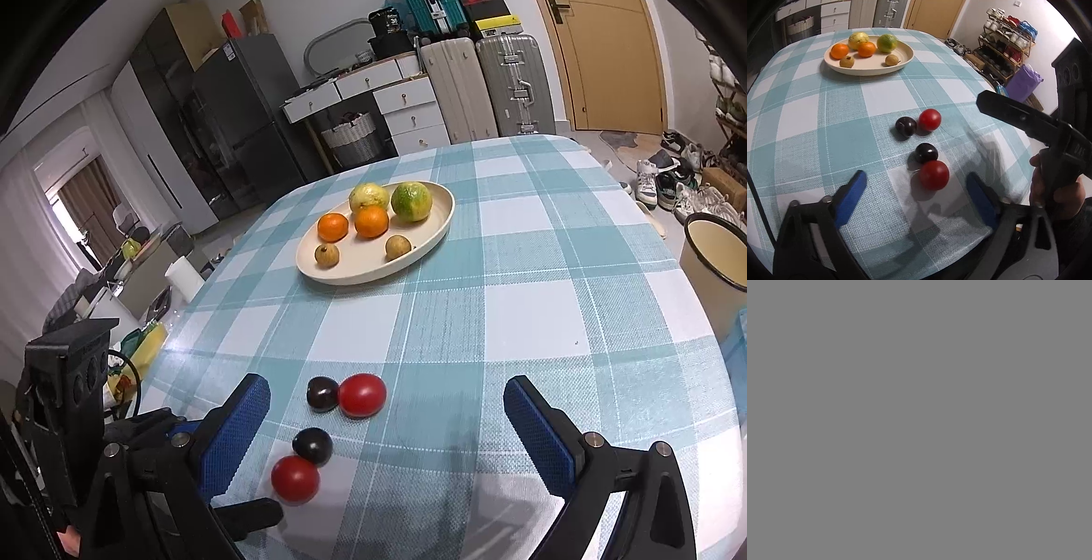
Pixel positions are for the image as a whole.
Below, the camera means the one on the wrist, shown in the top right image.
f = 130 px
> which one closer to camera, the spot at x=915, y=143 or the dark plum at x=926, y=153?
That's the dark plum at x=926, y=153.
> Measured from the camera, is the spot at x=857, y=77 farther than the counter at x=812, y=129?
yep
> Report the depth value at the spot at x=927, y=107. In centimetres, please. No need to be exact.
Roughly 21 centimetres from the viewpoint.
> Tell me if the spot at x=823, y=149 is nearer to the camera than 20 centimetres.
yep
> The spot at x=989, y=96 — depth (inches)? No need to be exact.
About 4 inches.
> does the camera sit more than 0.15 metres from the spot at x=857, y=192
nope
